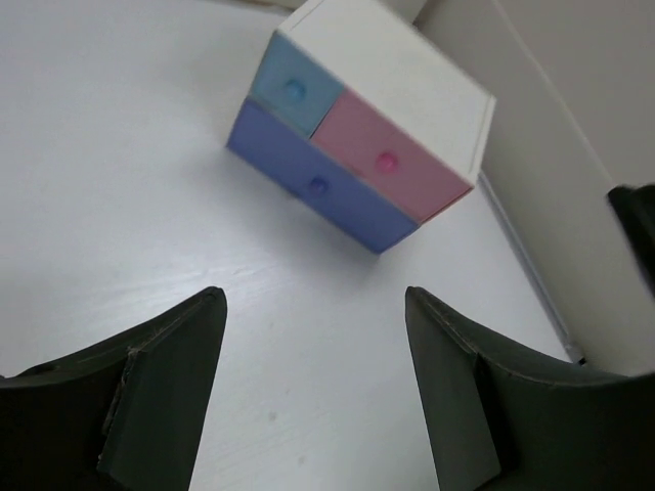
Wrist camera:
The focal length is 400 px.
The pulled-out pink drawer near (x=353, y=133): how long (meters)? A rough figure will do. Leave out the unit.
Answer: 0.15
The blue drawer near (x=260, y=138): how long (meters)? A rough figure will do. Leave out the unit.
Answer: 0.23
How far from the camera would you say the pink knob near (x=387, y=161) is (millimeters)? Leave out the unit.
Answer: 401
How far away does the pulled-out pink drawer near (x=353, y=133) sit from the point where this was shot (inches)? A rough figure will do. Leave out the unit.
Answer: 15
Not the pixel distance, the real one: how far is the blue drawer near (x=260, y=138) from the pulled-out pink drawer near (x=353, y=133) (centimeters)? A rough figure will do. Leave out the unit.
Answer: 10
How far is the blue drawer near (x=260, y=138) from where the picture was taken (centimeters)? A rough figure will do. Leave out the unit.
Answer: 42
